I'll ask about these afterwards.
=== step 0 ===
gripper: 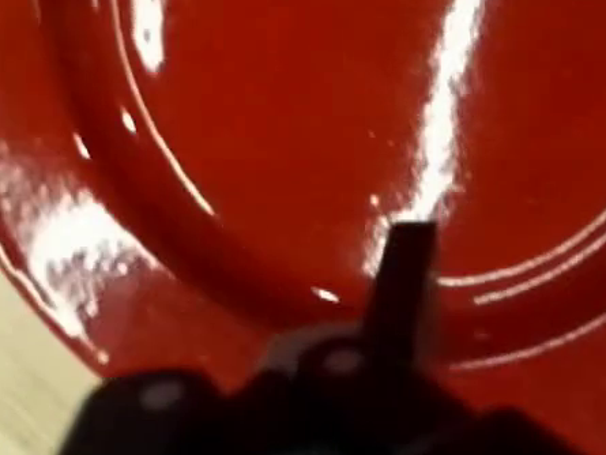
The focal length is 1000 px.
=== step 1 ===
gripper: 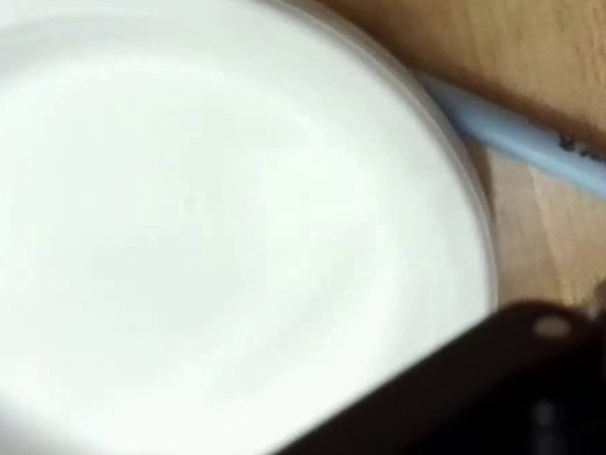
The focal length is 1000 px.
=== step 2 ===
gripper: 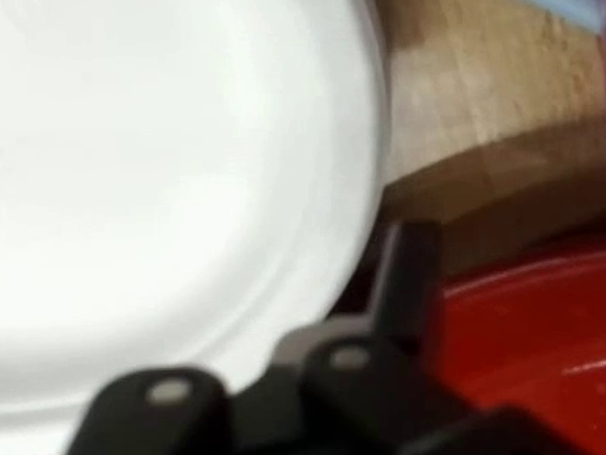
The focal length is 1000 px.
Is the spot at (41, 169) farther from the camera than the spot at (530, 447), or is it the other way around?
Comparing how far the spot at (41, 169) and the spot at (530, 447) are from the camera, the farther is the spot at (41, 169).
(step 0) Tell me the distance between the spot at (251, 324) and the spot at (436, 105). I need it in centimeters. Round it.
The vector from the spot at (251, 324) to the spot at (436, 105) has a length of 8 cm.
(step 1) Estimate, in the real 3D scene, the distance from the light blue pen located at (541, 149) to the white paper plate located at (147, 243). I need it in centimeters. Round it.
A string stretched from the light blue pen located at (541, 149) to the white paper plate located at (147, 243) would measure 9 cm.
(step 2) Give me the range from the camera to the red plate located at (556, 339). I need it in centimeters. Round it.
The scene depth at the red plate located at (556, 339) is 21 cm.
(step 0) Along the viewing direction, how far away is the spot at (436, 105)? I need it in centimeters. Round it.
As far as I can tell, the spot at (436, 105) is 25 cm from the camera.
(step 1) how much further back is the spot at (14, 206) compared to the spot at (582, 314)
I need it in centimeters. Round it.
Behind the spot at (582, 314), at a greater camera distance, sits the spot at (14, 206), by 13 cm.
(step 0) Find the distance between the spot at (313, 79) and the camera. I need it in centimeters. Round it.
Seen from the camera, the spot at (313, 79) lies at a depth of 26 cm.
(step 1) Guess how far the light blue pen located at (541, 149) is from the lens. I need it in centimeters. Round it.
The light blue pen located at (541, 149) appears at a camera distance of 22 cm.
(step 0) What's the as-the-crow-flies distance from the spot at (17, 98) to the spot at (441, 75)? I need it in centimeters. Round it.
The real-world distance between the spot at (17, 98) and the spot at (441, 75) is approximately 12 cm.
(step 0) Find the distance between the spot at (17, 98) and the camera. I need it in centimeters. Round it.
The camera sees the spot at (17, 98) at a depth of 29 cm.
